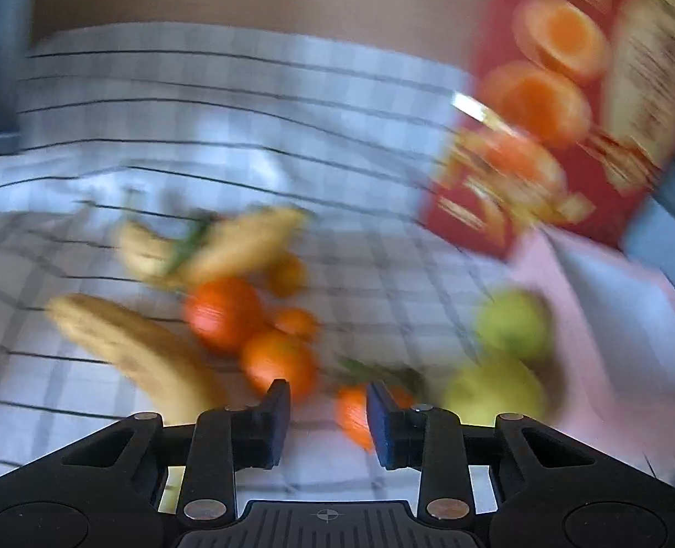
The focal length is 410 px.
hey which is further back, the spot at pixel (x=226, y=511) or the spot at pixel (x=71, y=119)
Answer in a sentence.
The spot at pixel (x=71, y=119) lies farther out.
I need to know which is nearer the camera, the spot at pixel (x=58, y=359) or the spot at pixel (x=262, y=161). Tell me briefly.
Looks like the spot at pixel (x=58, y=359).
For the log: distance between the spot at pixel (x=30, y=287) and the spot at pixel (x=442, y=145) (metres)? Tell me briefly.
Roughly 0.413 m.
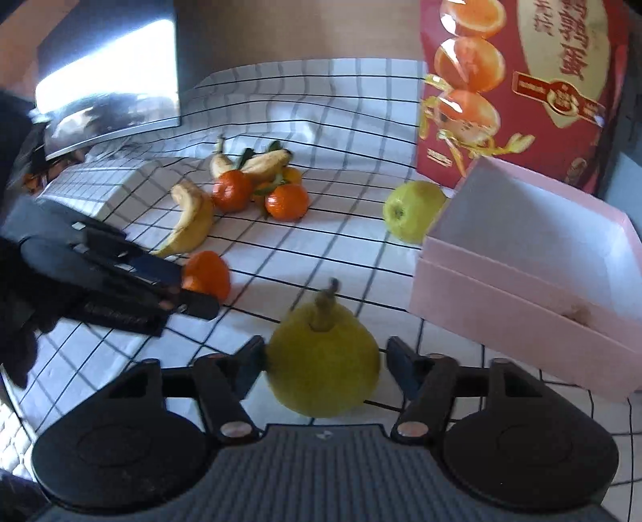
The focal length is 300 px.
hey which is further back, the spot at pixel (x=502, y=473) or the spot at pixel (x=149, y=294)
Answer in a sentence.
The spot at pixel (x=149, y=294) lies farther out.
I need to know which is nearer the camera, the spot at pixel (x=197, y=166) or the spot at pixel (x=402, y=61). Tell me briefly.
Looks like the spot at pixel (x=402, y=61).
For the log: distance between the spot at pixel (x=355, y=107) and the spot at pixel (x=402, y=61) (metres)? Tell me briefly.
Roughly 0.109 m.
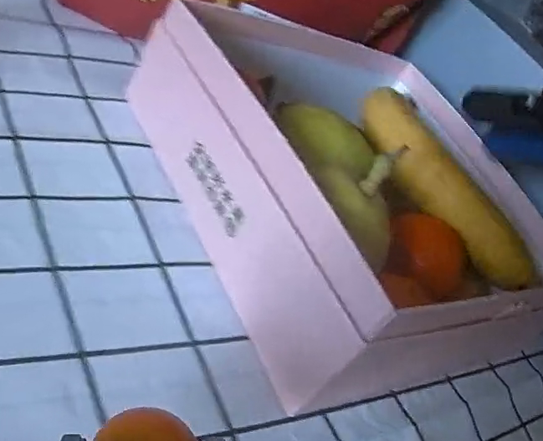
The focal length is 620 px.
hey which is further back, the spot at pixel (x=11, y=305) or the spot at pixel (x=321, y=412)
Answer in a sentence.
The spot at pixel (x=321, y=412) lies farther out.
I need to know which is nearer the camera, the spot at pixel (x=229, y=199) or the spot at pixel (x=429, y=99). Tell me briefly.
Looks like the spot at pixel (x=229, y=199).
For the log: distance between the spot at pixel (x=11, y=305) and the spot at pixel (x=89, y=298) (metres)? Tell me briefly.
Roughly 0.031 m.
